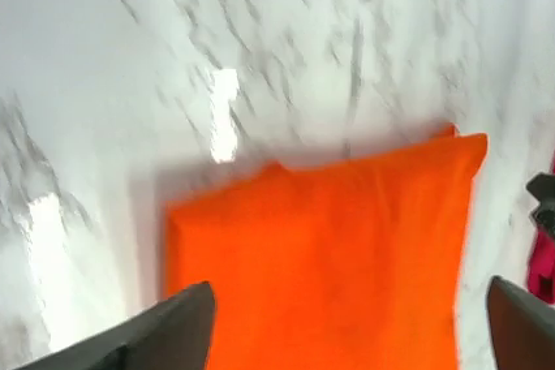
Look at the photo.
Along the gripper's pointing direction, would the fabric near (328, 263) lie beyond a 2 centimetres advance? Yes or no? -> Yes
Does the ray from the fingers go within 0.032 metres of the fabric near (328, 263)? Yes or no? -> No
